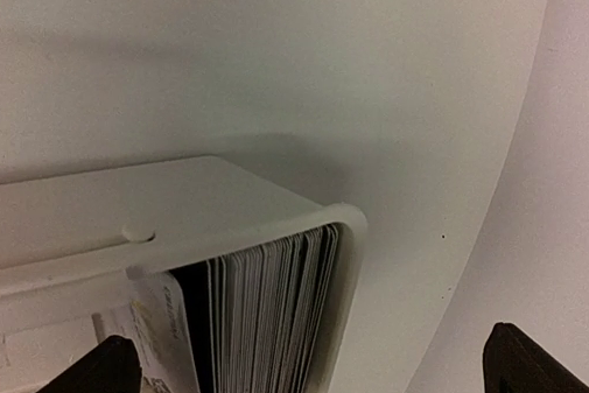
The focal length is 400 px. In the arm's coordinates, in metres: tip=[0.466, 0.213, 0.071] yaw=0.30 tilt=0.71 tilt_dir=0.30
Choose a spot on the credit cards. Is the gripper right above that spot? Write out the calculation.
Credit cards: pixel (261, 328)
Where the gripper would land: (265, 329)
Error right in the image: about -0.002 m
Error up in the image: about 0.002 m
Image right, in the arm's axes = (cos(yaw), sin(yaw)) = (cos(0.30), sin(0.30)) = (0.955, 0.296)
Image up, in the arm's axes = (-sin(yaw), cos(yaw)) = (-0.296, 0.955)
Move = error right * image right + error up * image up = -0.002 * (0.955, 0.296) + 0.002 * (-0.296, 0.955) = (-0.003, 0.001) m
New position = tip + move = (0.466, 0.213) + (-0.003, 0.001) = (0.463, 0.214) m
Distance to move = sqrt((-0.003)^2 + 0.001^2) = 0.003 m
Lined up (within 0.02 m)? 0.003 < 0.02, so yes
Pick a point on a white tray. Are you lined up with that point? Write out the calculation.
White tray: pixel (81, 211)
Where the gripper would land: (265, 329)
Error right in the image: about -0.033 m
Error up in the image: about 0.039 m
Image right, in the arm's axes = (cos(yaw), sin(yaw)) = (cos(0.30), sin(0.30)) = (0.955, 0.296)
Image up, in the arm's axes = (-sin(yaw), cos(yaw)) = (-0.296, 0.955)
Move = error right * image right + error up * image up = -0.033 * (0.955, 0.296) + 0.039 * (-0.296, 0.955) = (-0.043, 0.027) m
New position = tip + move = (0.466, 0.213) + (-0.043, 0.027) = (0.423, 0.240) m
Distance to move = sqrt((-0.043)^2 + 0.027^2) = 0.051 m
Lined up (within 0.02 m)? 0.051 >= 0.02, so no
